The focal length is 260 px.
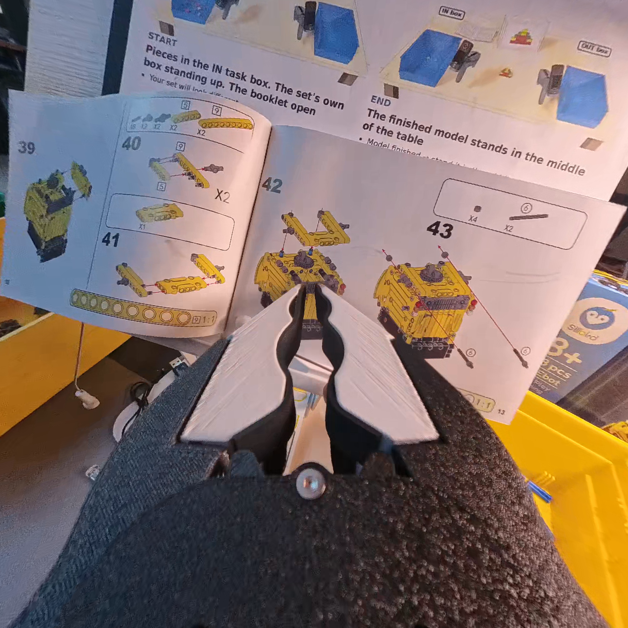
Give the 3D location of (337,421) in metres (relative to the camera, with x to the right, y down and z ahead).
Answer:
(0.006, 0.029, 0.072)

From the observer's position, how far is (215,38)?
0.15m

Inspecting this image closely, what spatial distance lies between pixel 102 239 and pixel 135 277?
0.102 ft

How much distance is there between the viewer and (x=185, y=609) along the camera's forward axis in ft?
0.12

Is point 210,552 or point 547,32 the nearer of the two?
point 210,552

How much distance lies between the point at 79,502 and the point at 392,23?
0.40 m

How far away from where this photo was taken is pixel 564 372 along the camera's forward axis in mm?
272

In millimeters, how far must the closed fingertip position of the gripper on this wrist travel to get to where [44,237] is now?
170

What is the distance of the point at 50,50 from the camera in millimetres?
162

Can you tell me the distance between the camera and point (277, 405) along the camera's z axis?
0.07 m

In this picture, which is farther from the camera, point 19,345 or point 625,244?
point 625,244

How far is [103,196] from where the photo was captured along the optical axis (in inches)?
5.67

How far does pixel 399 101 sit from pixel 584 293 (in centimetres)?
24.7

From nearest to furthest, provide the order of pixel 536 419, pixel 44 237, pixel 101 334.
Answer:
pixel 44 237, pixel 536 419, pixel 101 334

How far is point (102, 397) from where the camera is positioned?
0.953 feet

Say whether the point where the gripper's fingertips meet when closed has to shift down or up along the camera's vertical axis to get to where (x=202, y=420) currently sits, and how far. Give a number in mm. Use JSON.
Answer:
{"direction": "down", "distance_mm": 42}

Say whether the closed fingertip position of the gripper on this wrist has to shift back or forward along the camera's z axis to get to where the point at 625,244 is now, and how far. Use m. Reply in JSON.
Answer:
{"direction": "forward", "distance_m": 1.027}

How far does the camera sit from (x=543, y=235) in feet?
0.44

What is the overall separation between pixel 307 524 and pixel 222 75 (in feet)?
0.68

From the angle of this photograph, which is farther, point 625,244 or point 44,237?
point 625,244

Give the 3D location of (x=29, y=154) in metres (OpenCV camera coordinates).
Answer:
(-0.182, -0.102, 0.169)

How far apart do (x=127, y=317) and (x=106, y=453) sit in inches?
7.86

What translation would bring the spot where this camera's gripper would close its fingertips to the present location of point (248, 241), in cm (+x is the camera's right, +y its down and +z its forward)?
(-4.0, -2.9, 0.6)

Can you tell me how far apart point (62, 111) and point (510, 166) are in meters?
0.26

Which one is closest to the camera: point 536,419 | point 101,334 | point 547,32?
point 547,32

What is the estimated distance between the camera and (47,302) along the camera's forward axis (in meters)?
0.16

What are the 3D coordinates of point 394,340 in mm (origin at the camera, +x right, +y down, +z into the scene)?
(29, 9, 95)
